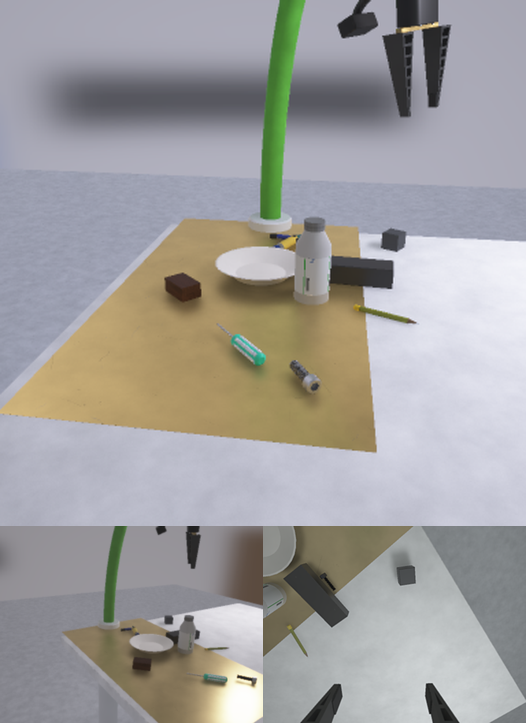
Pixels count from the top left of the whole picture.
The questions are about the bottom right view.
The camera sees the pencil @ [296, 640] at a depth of 39 cm.
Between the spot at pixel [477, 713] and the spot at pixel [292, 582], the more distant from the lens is the spot at pixel [477, 713].
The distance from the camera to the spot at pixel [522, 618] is 151 cm.
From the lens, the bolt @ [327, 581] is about 34 cm away.
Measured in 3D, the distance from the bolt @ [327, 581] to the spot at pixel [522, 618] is 173 cm.
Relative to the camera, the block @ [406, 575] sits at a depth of 33 cm.
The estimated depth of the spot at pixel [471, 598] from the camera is 136 cm.
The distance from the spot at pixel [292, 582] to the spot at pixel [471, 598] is 133 cm.
